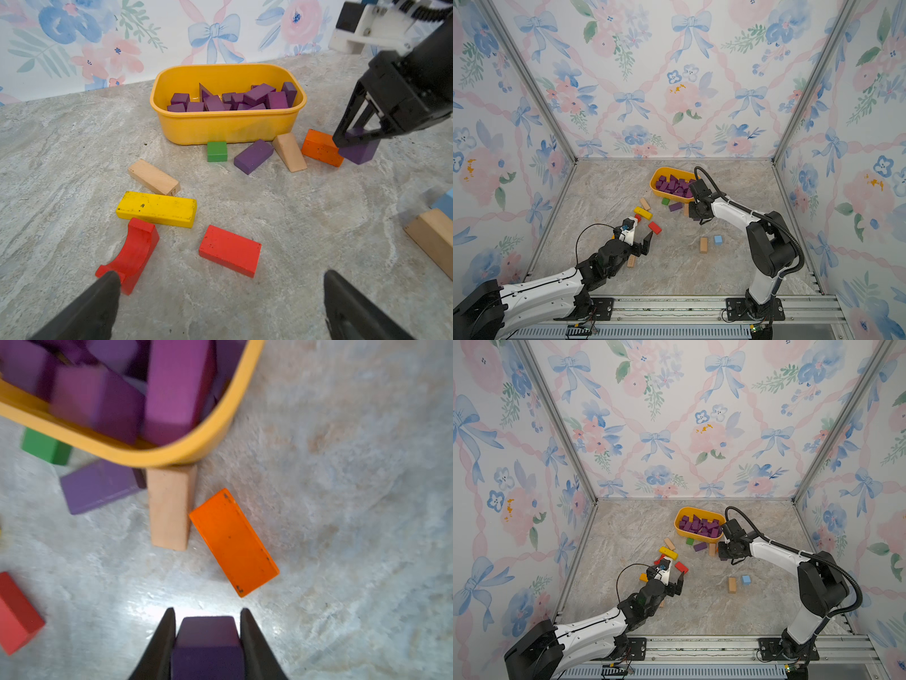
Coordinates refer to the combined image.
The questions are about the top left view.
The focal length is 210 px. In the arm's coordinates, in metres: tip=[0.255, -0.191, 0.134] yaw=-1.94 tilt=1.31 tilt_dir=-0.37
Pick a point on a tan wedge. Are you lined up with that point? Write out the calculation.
Tan wedge: at (288, 152)
Spot straight below the gripper: (221, 338)
Gap right in the image ≈ 0.100 m
Gap up in the image ≈ 0.204 m
Image right, in the arm's axes = (cos(yaw), sin(yaw)) = (cos(-1.94), sin(-1.94)) = (-0.361, -0.933)
Image up, in the arm's axes = (-sin(yaw), cos(yaw)) = (0.933, -0.361)
Move = gap right × image right + gap up × image up = 0.100 × (-0.361, -0.933) + 0.204 × (0.933, -0.361) = (0.154, -0.167) m
Target = tip + move = (0.255, -0.191) + (0.154, -0.167) = (0.409, -0.358) m
Distance to move = √(0.154² + (-0.167)²) = 0.227 m
Lined up (within 0.02 m)? 0.227 ≥ 0.02, so no
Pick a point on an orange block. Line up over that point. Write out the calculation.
Orange block: at (320, 147)
Spot straight below the gripper: (221, 338)
Gap right in the image ≈ 0.145 m
Gap up in the image ≈ 0.205 m
Image right, in the arm's axes = (cos(yaw), sin(yaw)) = (cos(-1.94), sin(-1.94)) = (-0.361, -0.933)
Image up, in the arm's axes = (-sin(yaw), cos(yaw)) = (0.933, -0.361)
Move = gap right × image right + gap up × image up = 0.145 × (-0.361, -0.933) + 0.205 × (0.933, -0.361) = (0.139, -0.209) m
Target = tip + move = (0.255, -0.191) + (0.139, -0.209) = (0.394, -0.400) m
Distance to move = √(0.139² + (-0.209)²) = 0.251 m
Lined up before the move (within 0.02 m)? 0.251 ≥ 0.02, so no
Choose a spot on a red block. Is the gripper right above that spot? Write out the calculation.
Red block: at (230, 250)
Spot straight below the gripper: (221, 338)
Gap right in the image ≈ 0.008 m
Gap up in the image ≈ 0.064 m
Image right, in the arm's axes = (cos(yaw), sin(yaw)) = (cos(-1.94), sin(-1.94)) = (-0.361, -0.933)
Image up, in the arm's axes = (-sin(yaw), cos(yaw)) = (0.933, -0.361)
Move = gap right × image right + gap up × image up = 0.008 × (-0.361, -0.933) + 0.064 × (0.933, -0.361) = (0.057, -0.031) m
Target = tip + move = (0.255, -0.191) + (0.057, -0.031) = (0.312, -0.222) m
Distance to move = √(0.057² + (-0.031)²) = 0.065 m
Lined up (within 0.02 m)? 0.065 ≥ 0.02, so no
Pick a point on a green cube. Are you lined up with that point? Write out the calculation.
Green cube: at (217, 151)
Spot straight below the gripper: (221, 338)
Gap right in the image ≈ -0.008 m
Gap up in the image ≈ 0.206 m
Image right, in the arm's axes = (cos(yaw), sin(yaw)) = (cos(-1.94), sin(-1.94)) = (-0.361, -0.933)
Image up, in the arm's axes = (-sin(yaw), cos(yaw)) = (0.933, -0.361)
Move = gap right × image right + gap up × image up = -0.008 × (-0.361, -0.933) + 0.206 × (0.933, -0.361) = (0.195, -0.067) m
Target = tip + move = (0.255, -0.191) + (0.195, -0.067) = (0.450, -0.258) m
Distance to move = √(0.195² + (-0.067)²) = 0.206 m
Lined up (within 0.02 m)? 0.206 ≥ 0.02, so no
